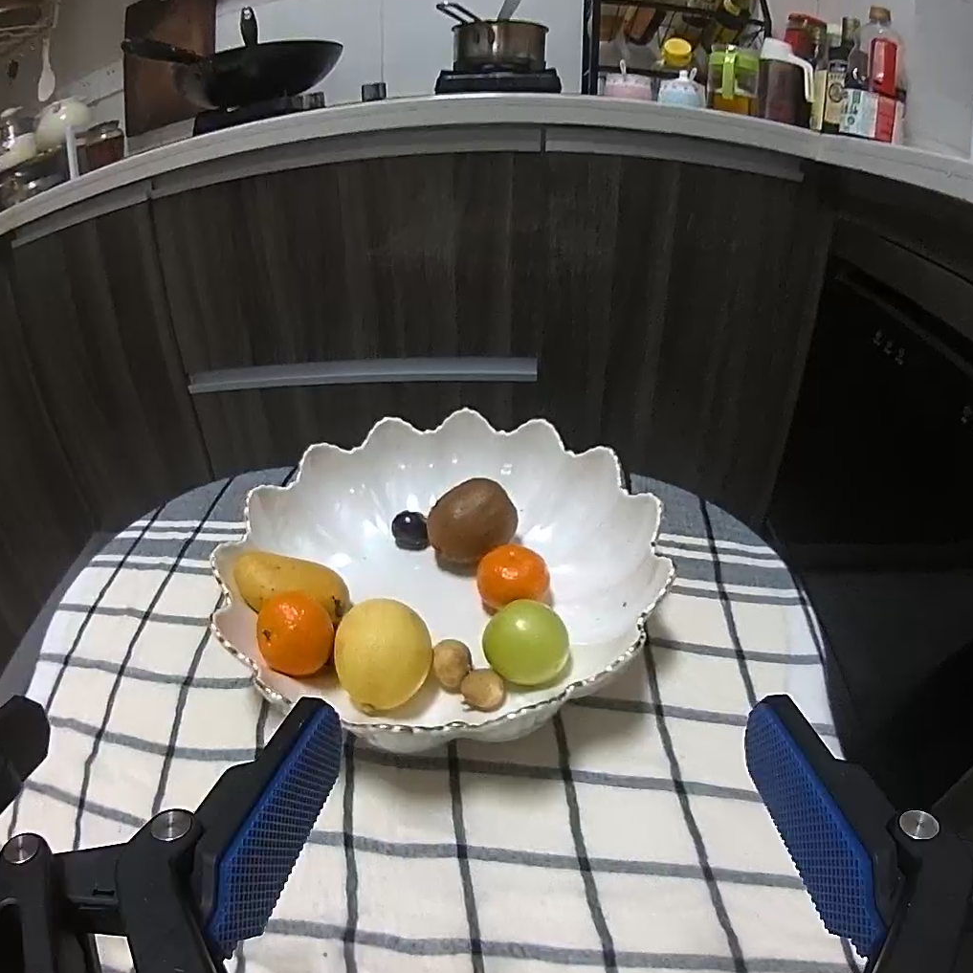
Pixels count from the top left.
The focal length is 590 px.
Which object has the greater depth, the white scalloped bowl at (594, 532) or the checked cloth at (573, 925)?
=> Of the white scalloped bowl at (594, 532) and the checked cloth at (573, 925), the one with the larger depth is the white scalloped bowl.
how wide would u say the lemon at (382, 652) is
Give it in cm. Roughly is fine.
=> A gripper closing on the lemon at (382, 652) needs an opening of about 6 cm.
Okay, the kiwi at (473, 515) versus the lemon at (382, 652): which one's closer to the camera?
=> In this photo, of the kiwi at (473, 515) and the lemon at (382, 652), the one closer to the camera is the lemon.
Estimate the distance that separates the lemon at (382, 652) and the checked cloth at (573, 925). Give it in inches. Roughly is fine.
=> The distance of the lemon at (382, 652) from the checked cloth at (573, 925) is about 7 in.
